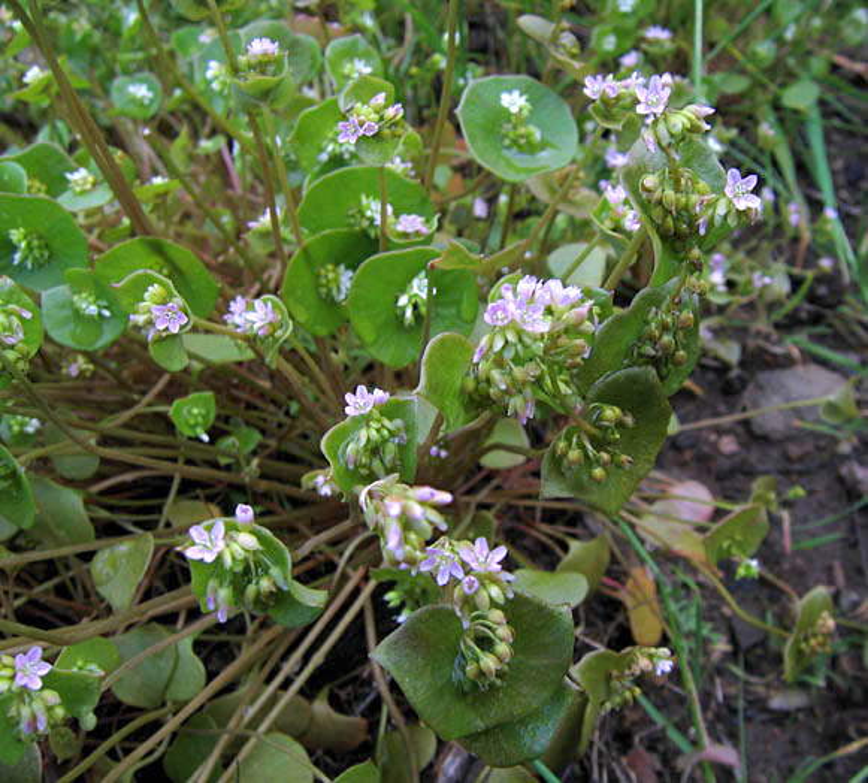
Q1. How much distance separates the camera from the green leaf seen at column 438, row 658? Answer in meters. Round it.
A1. 0.24 m.

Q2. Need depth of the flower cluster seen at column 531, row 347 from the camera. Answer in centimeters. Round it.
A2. 23 cm.

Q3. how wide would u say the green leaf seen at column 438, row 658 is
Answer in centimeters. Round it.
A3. 4 cm.

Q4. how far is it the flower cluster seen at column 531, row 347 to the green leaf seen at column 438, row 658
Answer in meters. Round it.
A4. 0.07 m.

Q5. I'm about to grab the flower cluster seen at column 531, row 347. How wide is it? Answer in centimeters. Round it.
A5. 3 cm.

